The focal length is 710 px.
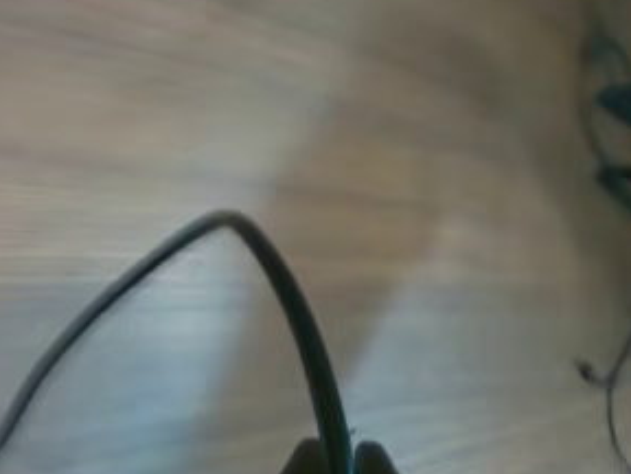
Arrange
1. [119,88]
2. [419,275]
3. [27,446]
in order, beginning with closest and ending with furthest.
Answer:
[27,446], [119,88], [419,275]

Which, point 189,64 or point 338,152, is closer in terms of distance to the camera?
point 189,64

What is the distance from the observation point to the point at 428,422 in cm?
48.6

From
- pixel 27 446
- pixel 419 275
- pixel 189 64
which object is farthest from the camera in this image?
pixel 419 275

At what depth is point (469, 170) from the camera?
55.6 cm

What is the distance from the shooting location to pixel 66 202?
317 mm

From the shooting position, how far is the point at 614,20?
0.825m

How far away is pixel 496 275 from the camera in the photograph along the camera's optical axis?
0.570 metres

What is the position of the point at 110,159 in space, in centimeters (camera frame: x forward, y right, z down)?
(33.4, -9.5, -3.6)

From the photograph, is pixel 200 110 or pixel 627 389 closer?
pixel 200 110

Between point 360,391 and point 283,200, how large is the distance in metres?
0.128

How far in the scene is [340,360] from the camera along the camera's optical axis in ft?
1.414

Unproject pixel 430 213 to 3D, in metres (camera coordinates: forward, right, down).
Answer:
(0.513, 0.084, -0.017)

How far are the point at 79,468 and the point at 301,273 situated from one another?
6.29 inches

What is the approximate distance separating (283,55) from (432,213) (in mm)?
167

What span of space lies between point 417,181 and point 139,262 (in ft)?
0.767

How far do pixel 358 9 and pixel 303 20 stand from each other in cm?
5.8

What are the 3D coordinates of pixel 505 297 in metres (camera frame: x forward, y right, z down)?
(0.575, 0.155, 0.049)

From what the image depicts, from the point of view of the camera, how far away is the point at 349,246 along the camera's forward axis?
1.464 feet

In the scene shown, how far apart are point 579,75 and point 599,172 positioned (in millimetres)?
104

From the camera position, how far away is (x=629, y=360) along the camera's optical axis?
750 mm

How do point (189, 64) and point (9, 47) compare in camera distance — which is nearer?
point (9, 47)

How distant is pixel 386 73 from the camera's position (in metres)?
0.493
